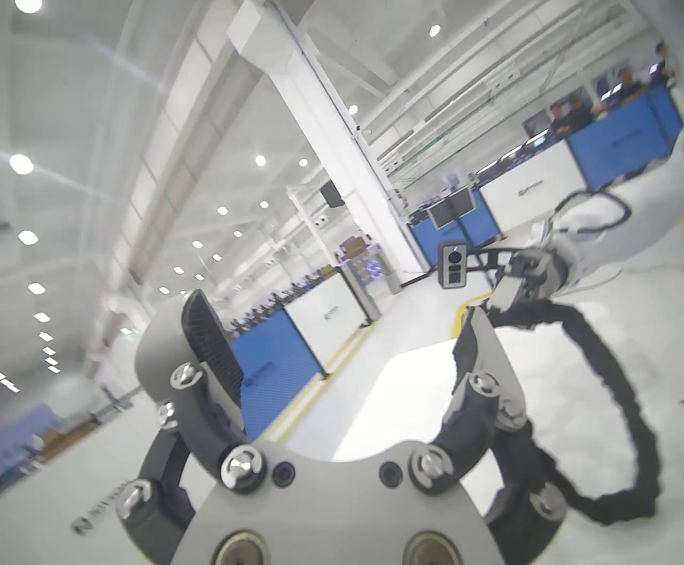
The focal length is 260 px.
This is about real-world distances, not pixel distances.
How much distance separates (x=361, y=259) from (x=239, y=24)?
3.486m

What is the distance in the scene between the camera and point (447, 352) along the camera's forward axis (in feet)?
2.366

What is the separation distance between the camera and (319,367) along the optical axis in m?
3.143

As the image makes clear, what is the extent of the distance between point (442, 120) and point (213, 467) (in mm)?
6430

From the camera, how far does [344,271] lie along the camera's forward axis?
148.15 inches

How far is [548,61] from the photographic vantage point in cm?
373.9

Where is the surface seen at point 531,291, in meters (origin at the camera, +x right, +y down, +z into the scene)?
(0.199, -0.002, 0.256)

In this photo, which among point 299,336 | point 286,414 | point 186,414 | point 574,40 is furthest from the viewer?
point 574,40

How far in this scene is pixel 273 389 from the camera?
2.738 meters

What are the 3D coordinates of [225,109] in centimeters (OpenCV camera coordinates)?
(-191.5, -315.4, 420.3)

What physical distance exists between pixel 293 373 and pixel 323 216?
11.996 ft

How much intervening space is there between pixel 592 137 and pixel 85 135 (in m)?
6.619

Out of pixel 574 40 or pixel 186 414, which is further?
pixel 574 40

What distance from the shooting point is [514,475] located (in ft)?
0.219

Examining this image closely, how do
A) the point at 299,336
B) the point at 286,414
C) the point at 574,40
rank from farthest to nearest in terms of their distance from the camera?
1. the point at 574,40
2. the point at 299,336
3. the point at 286,414

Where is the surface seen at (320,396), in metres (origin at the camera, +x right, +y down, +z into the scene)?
(-0.184, 1.121, 2.796)

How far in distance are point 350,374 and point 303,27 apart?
4.926 meters

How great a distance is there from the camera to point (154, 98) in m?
3.794

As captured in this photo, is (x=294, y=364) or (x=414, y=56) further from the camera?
(x=414, y=56)

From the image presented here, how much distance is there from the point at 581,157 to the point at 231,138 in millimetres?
5241

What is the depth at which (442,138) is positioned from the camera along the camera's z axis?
5104 millimetres

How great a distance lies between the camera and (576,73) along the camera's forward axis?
3.698m

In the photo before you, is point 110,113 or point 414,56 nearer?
point 110,113
